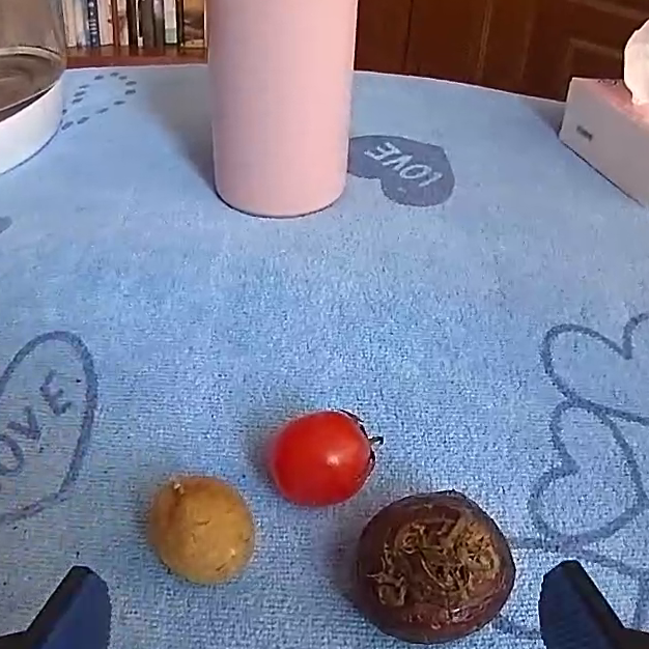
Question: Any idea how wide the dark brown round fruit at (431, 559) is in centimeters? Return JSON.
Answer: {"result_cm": 3.9}

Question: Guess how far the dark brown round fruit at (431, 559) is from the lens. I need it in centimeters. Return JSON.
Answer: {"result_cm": 14.5}

